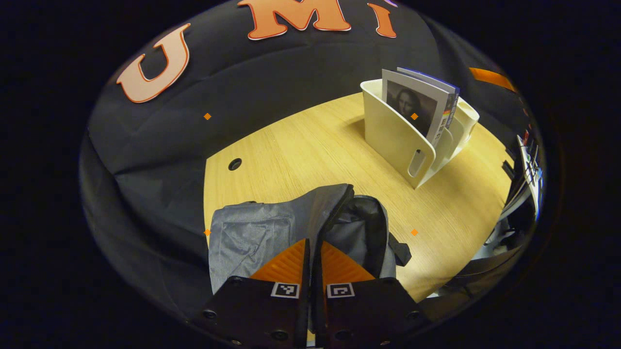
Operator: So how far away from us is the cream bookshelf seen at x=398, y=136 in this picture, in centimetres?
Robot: 27.8
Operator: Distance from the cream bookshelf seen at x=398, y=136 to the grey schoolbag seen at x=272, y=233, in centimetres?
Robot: 34.5
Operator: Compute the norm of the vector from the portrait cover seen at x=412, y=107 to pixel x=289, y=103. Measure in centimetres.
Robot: 43.9
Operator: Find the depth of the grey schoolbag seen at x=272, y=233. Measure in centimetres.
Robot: 28.6
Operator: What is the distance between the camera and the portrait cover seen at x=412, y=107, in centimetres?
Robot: 23.0
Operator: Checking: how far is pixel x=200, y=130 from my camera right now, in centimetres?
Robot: 44.5
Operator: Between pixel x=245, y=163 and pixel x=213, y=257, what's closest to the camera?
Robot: pixel x=213, y=257
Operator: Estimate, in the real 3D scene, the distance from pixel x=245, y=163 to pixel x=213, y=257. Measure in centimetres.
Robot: 33.9
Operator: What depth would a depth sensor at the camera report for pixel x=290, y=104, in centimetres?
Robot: 53.0
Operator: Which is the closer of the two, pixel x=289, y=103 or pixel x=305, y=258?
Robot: pixel x=305, y=258
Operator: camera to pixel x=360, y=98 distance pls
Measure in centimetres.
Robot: 56.7
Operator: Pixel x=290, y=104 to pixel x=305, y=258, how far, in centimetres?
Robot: 58.2
